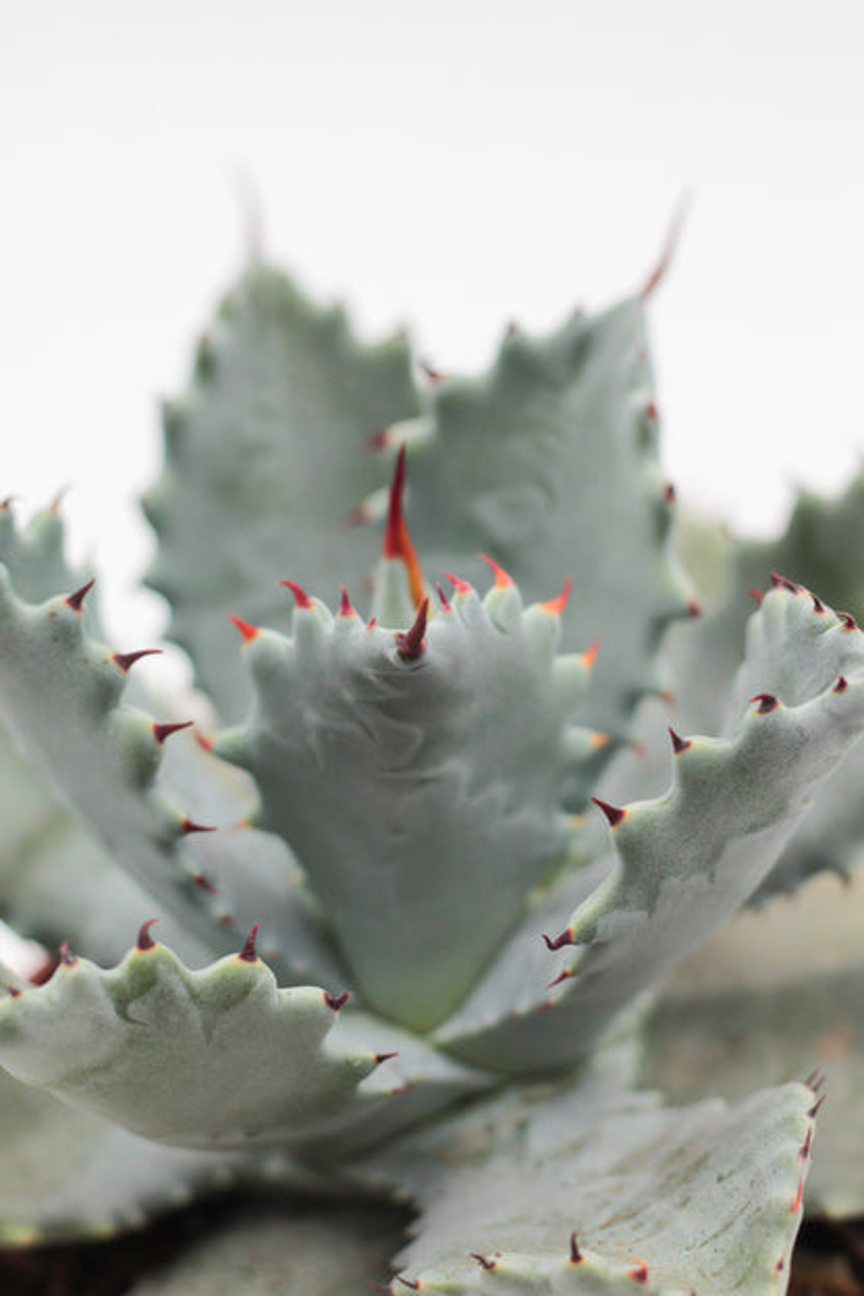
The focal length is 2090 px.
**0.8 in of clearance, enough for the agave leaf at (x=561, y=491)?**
No

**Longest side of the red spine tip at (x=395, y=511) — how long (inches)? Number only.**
0.8

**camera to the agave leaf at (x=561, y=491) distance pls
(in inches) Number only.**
16.4

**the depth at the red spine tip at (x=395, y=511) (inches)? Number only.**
14.6

